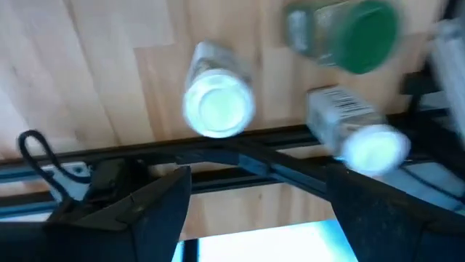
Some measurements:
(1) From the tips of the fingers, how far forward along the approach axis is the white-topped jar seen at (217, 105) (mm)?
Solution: Approximately 49 millimetres.
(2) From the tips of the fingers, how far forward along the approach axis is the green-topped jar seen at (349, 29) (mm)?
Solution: Approximately 68 millimetres.
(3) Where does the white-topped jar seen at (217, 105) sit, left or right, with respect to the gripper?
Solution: Left.
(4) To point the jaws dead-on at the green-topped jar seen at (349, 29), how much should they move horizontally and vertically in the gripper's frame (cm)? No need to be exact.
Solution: Right by 6 centimetres and up by 7 centimetres.
